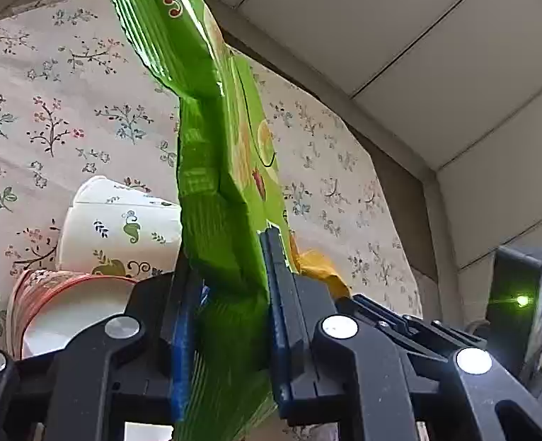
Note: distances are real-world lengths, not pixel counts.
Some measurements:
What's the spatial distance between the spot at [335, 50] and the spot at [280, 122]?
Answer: Looks like 0.633 meters.
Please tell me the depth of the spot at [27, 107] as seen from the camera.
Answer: Roughly 0.306 meters from the viewpoint.
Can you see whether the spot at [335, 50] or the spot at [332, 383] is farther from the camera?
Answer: The spot at [335, 50] is farther.
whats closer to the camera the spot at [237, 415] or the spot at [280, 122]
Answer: The spot at [237, 415] is in front.
